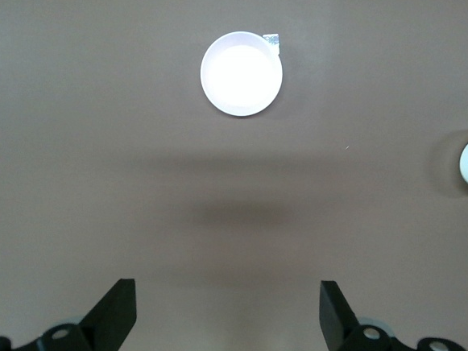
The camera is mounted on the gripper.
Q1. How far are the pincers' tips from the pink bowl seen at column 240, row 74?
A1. 15.1 inches

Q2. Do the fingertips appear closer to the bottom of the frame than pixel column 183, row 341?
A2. no

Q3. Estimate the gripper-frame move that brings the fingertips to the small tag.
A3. right 1.7 inches, up 9.0 inches and forward 13.2 inches

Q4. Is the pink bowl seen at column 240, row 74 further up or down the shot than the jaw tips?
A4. up

